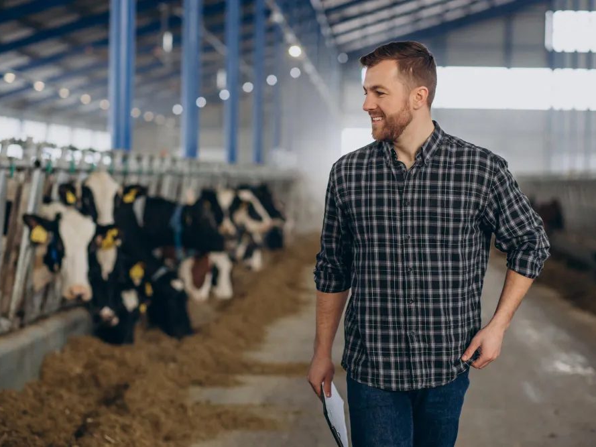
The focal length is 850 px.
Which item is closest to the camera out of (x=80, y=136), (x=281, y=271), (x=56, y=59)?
(x=281, y=271)

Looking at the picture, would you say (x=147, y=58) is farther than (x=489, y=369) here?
Yes

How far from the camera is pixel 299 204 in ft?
62.1

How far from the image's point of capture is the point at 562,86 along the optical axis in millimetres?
31693

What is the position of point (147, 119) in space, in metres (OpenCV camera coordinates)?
(-7.60, -5.24, 43.13)

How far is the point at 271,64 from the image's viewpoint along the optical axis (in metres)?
34.8

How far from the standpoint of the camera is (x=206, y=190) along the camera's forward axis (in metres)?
7.98

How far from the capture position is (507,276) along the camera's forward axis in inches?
100

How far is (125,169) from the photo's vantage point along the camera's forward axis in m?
6.66

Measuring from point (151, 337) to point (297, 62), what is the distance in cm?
1915

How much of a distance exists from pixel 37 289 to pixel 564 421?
3.46 m

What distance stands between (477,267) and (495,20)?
36.7 m

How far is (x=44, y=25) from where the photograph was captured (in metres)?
22.2

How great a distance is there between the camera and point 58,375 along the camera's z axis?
17.3 feet

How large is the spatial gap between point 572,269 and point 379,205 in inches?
432

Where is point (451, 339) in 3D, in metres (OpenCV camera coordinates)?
(0.45, 0.34, 2.48)

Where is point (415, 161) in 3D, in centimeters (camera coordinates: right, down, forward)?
(35, -18, 252)

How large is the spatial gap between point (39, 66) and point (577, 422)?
24591 millimetres

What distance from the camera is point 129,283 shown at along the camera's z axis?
5.82 meters

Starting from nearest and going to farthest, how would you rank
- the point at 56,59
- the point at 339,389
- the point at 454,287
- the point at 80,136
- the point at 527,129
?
1. the point at 454,287
2. the point at 339,389
3. the point at 56,59
4. the point at 527,129
5. the point at 80,136

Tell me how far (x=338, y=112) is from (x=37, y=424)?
35231 mm

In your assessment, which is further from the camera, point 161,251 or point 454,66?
point 454,66

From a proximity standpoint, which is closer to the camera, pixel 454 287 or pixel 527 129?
pixel 454 287
